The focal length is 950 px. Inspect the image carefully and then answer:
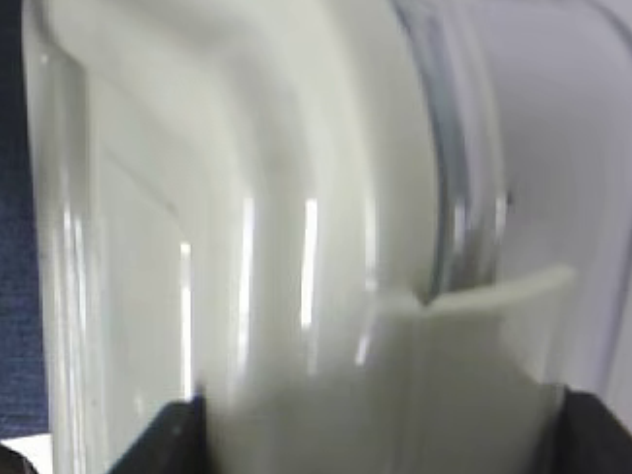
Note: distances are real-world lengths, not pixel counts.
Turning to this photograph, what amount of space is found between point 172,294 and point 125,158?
1.9cm

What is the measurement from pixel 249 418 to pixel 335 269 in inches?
0.82

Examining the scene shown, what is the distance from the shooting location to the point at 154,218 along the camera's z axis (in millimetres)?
120

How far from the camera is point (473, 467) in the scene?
0.320 ft

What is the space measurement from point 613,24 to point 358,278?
6.8 centimetres

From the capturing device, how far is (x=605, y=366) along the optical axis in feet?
0.480

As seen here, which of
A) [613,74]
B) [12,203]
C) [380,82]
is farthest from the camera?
[12,203]

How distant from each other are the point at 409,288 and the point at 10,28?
4.47 inches

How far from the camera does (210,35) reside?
3.90 inches

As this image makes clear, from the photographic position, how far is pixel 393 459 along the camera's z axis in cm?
9.4

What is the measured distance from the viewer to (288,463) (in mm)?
99

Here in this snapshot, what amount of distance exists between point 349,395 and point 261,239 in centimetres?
1.8

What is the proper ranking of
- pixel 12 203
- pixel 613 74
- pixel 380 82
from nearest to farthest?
pixel 380 82
pixel 613 74
pixel 12 203

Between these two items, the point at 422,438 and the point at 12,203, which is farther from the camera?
the point at 12,203

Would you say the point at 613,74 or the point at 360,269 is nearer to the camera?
the point at 360,269

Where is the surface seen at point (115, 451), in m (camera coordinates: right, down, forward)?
(-0.031, 0.033, 0.151)

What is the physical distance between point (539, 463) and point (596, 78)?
0.063 metres

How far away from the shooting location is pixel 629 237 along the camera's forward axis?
0.140 meters

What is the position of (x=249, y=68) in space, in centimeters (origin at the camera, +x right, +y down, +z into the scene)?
(-0.6, -1.7, 9.5)

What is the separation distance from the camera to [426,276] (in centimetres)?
8.9

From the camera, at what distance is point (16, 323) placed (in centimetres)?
21.1

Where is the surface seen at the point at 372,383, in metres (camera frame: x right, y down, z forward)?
(0.005, 0.014, 0.092)

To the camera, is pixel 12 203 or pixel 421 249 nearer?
pixel 421 249
